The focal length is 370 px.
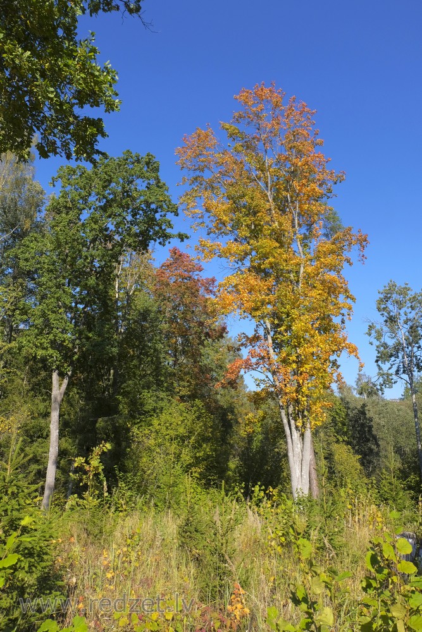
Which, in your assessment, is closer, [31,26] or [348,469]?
[31,26]

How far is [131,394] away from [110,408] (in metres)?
1.14

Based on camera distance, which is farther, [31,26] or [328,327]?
[328,327]

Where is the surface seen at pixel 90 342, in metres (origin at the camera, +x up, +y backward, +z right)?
(-0.89, -12.61, -4.08)

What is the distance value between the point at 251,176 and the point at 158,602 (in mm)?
11743

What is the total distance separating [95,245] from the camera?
13312 mm

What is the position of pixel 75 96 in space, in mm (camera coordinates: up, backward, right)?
(2640, -4480, -1626)

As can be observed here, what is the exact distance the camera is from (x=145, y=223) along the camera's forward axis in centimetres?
1361

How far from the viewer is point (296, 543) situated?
439cm

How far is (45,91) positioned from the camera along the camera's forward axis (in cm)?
415

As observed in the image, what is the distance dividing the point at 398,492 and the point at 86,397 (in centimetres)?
1325

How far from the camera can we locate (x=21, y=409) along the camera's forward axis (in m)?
15.0

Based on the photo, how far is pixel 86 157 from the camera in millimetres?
5086

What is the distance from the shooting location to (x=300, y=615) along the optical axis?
10.5 feet

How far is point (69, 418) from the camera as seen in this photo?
16.8 m

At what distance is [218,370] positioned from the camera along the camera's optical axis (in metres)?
20.8

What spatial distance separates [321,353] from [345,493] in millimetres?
3283

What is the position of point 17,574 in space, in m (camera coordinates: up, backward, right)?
(-2.09, -3.01, -1.56)

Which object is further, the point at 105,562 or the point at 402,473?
the point at 402,473

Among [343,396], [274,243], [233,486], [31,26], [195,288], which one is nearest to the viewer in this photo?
[31,26]

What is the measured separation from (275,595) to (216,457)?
13.6 meters

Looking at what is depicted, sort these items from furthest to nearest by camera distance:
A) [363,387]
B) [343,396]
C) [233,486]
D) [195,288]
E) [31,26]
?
1. [343,396]
2. [363,387]
3. [195,288]
4. [233,486]
5. [31,26]

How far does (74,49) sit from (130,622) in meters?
5.76
